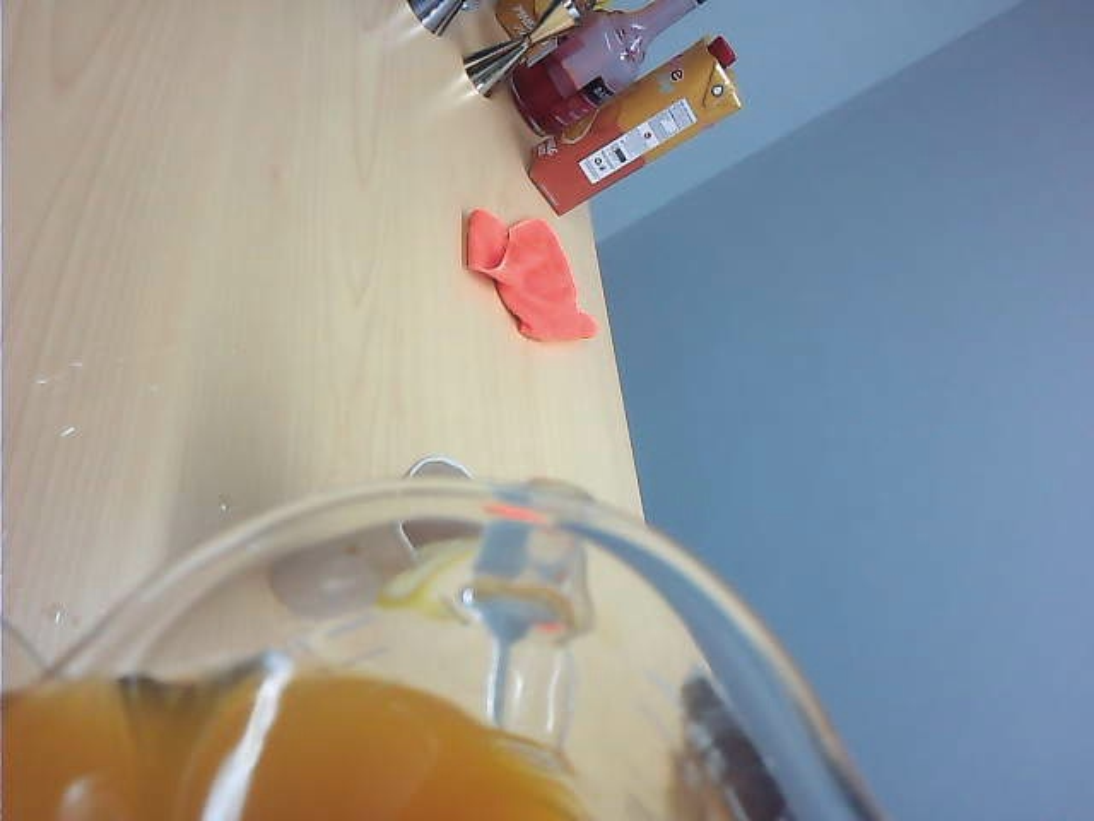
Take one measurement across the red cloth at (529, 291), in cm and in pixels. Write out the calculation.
Actual size ≈ 12.4 cm
Edges: (497, 217), (551, 339)
Size in pixels = √((551 − 497)² + (339 − 217)²) = 133 px
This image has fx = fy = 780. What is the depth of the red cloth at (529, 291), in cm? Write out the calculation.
Distance = focal length × actual size ÷ size in pixels = 780 × 12.4 ÷ 133 = 72.7 cm
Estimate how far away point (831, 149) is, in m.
2.229
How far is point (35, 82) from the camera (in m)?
0.378
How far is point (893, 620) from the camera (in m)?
1.507
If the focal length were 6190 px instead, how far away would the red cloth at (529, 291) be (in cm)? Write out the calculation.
Distance = focal length × actual size ÷ size in pixels = 6190 × 12.4 ÷ 133 = 577.1 cm
